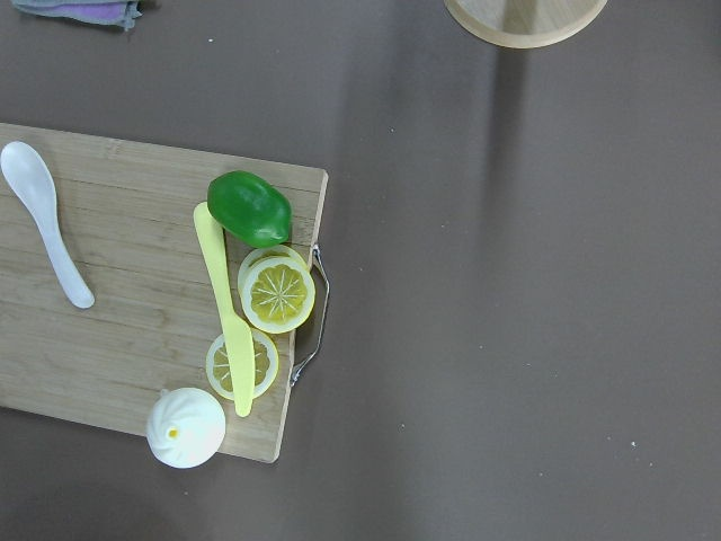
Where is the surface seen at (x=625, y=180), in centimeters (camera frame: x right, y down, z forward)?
(21.1, -7.0, 41.6)

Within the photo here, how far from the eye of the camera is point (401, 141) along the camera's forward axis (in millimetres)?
436

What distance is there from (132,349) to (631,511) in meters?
0.41

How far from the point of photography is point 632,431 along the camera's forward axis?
40.0 centimetres

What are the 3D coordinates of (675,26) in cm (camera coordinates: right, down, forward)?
(25.6, -19.8, 42.3)

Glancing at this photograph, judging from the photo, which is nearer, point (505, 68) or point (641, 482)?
point (641, 482)

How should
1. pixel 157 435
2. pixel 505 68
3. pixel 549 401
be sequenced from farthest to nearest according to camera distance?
pixel 505 68, pixel 549 401, pixel 157 435

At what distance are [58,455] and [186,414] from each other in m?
0.15

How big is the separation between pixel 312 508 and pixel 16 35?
49.7cm

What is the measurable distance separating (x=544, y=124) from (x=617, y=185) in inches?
2.99

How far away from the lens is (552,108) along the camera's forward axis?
427 millimetres

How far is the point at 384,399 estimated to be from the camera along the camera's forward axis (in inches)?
16.48

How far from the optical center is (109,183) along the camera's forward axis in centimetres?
44.0

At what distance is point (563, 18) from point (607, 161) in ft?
0.40

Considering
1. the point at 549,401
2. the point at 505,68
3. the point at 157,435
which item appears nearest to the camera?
the point at 157,435

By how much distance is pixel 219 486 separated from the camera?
0.42m

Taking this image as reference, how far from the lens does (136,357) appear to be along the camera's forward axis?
1.395 feet

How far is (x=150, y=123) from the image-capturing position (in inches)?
17.99

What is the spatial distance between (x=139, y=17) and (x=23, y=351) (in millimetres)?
308

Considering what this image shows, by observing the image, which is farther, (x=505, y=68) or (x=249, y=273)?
(x=505, y=68)

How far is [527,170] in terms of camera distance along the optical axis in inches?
16.69

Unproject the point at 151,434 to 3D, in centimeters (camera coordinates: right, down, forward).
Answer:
(-15.6, 12.3, 38.5)
